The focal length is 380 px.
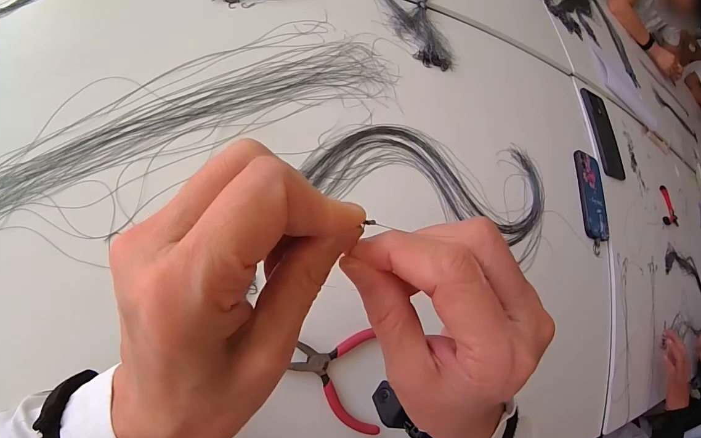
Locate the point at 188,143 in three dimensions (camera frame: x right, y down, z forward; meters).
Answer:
(-0.137, -0.067, 0.302)

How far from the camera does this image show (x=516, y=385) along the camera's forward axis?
0.110 metres

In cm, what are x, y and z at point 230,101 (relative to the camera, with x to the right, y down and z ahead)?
(-10.7, -11.0, 32.6)

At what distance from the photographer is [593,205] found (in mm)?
500

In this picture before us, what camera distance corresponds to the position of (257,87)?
339 mm

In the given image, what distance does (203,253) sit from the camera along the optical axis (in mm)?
82

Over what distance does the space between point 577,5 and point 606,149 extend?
46.1 cm

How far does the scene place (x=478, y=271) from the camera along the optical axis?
11.6 centimetres

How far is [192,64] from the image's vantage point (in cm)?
32.4

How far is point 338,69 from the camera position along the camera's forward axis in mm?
379

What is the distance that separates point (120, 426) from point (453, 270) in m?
0.128

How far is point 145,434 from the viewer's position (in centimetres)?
9.9

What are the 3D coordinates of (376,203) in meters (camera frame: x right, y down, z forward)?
(0.054, -0.033, 0.803)

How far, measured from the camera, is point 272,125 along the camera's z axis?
0.336 m
